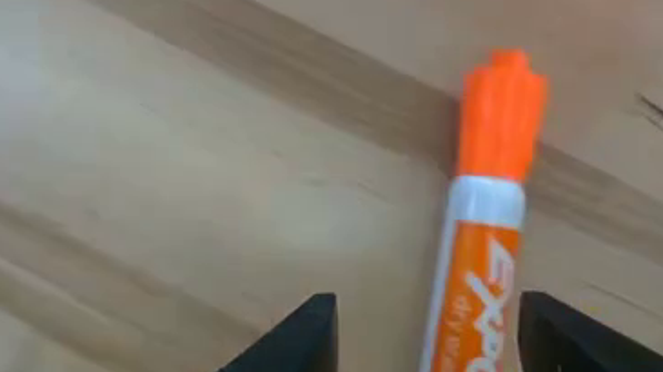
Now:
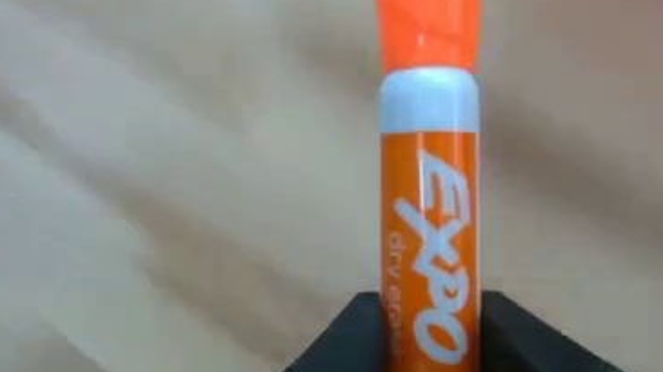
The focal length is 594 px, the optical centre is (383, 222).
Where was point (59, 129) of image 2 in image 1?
out of view
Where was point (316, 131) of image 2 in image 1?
[50, 56]
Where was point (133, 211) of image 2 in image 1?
out of view
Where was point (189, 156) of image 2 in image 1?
out of view
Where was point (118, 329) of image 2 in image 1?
out of view
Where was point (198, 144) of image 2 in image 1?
out of view
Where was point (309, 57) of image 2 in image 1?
out of view
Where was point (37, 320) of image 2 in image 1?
out of view
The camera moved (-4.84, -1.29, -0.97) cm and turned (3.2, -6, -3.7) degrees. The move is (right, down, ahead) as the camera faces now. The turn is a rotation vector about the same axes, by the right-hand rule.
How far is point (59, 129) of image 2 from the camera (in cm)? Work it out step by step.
Match in image 1: out of view, so can't triangulate
Estimated depth ≈ 19.2 cm
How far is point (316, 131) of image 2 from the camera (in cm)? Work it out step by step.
Match in image 1: (50, 56)
Lens distortion: small
Without the rotation = (50, 56) rotated by (-3.2, 6, 3.7) degrees = (141, 81)
Parallax in x = 141 − 316 = -175 px
Pixels from centre = 141 − 383 = -242 px
Depth = (focal length × move right − pixels from centre × move ahead) ÷ parallax = (594 × (-4.84) − (-242) × (-0.97)) ÷ (-175) = (-2874.96 − 234.74) ÷ (-175) = -3109.7 ÷ (-175) = 17.8 cm
